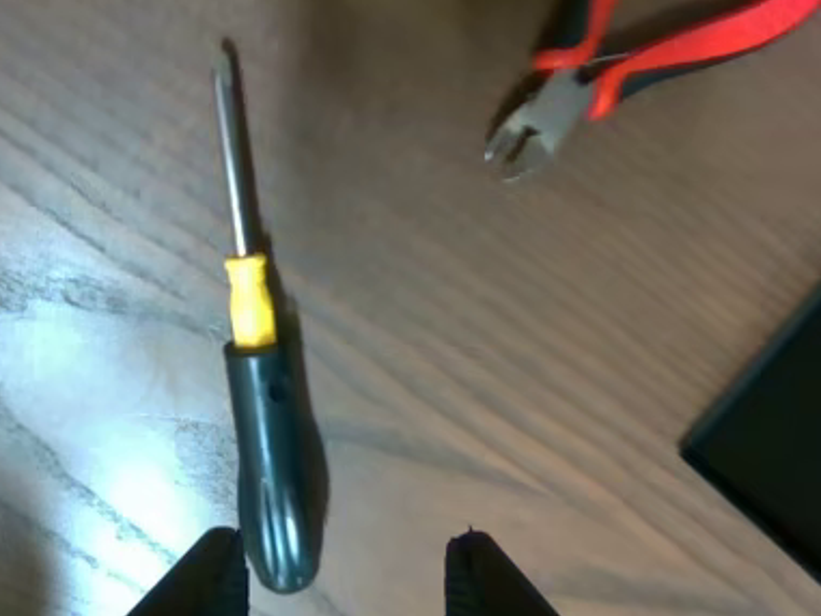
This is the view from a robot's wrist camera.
Q: Sighting down the gripper, is the screwdriver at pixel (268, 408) within 20 mm of that line? Answer yes or no.
A: no
Q: Sighting down the gripper, is the pliers within 30 mm of that line? Answer yes or no.
A: no
Q: Would the hand remain short of the pliers following a 90 mm forward move along its axis? Answer yes or no.
A: yes
Q: Suppose you drive the end effector forward by 59 mm. Would you still come up short of the screwdriver? Answer yes or no.
A: yes
